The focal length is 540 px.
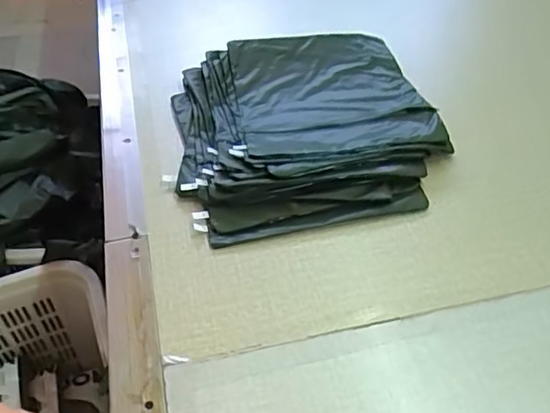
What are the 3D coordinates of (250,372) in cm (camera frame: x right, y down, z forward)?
(-2.3, 15.6, 51.3)

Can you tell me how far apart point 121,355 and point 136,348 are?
0.015 m

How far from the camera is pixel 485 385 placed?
508mm

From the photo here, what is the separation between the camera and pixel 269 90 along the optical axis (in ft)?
2.678

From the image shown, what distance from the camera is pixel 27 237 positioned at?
1133 mm

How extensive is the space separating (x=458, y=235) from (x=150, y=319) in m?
0.364

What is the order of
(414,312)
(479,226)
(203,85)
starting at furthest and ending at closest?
1. (203,85)
2. (479,226)
3. (414,312)

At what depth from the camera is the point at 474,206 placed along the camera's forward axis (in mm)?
684

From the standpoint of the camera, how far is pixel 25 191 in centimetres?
114.3

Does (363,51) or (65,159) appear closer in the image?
(363,51)

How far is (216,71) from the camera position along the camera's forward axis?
82.9 cm

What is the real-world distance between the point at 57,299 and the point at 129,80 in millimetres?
524

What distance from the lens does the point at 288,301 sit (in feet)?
1.878

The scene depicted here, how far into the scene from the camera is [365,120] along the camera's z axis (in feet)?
2.464

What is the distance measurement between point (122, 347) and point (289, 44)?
55.5cm

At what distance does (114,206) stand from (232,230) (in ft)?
0.490

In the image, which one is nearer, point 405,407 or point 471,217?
point 405,407

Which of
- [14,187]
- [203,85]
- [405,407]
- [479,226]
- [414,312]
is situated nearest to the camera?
[405,407]

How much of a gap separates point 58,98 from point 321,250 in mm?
977

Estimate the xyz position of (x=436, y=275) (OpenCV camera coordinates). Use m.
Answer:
(0.177, 0.076, 0.599)

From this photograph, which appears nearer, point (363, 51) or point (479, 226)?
point (479, 226)

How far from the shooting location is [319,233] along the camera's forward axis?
63.5 centimetres

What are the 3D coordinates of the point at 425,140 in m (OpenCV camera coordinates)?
(0.197, -0.087, 0.710)
